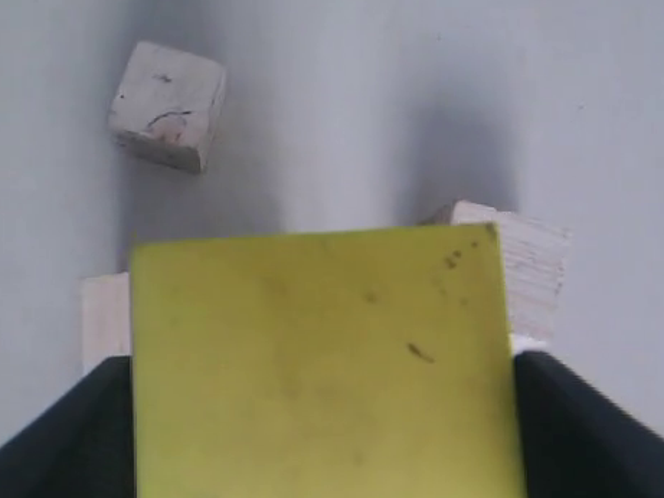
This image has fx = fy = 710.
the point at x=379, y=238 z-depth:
4.2in.
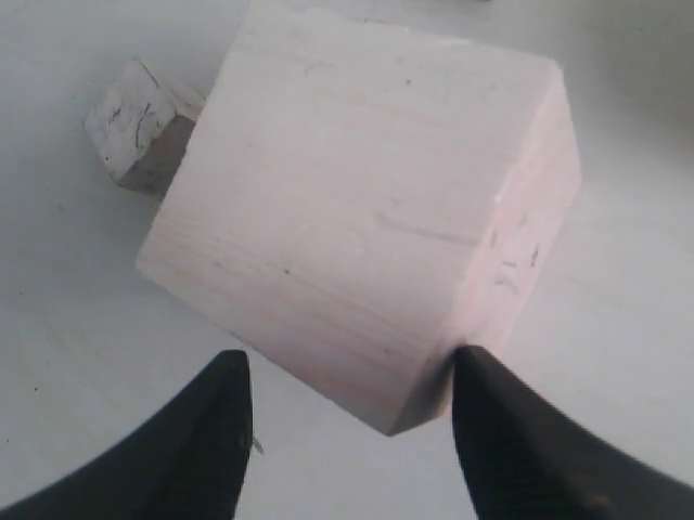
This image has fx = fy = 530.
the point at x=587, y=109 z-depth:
6.7in.
